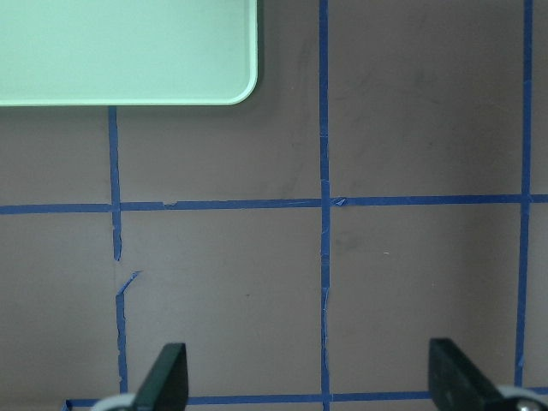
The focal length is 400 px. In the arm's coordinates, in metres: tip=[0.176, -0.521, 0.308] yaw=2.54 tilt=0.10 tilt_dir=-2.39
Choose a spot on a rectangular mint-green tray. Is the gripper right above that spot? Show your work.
Rectangular mint-green tray: pixel (71, 51)
Spot straight below the gripper: (283, 254)
Offset right in the picture ~ -0.231 m
Offset up in the picture ~ 0.234 m
Picture right, in the arm's axes = (cos(yaw), sin(yaw)) = (cos(2.54), sin(2.54)) = (-0.824, 0.566)
Picture up, in the arm's axes = (-sin(yaw), cos(yaw)) = (-0.566, -0.824)
Move = offset right * picture right + offset up * picture up = -0.231 * (-0.824, 0.566) + 0.234 * (-0.566, -0.824) = (0.058, -0.324) m
Target = tip + move = (0.176, -0.521) + (0.058, -0.324) = (0.234, -0.845) m
Distance to move = sqrt(0.058**2 + (-0.324)**2) = 0.329 m
Lined up (within 0.02 m)? 0.329 >= 0.02, so no
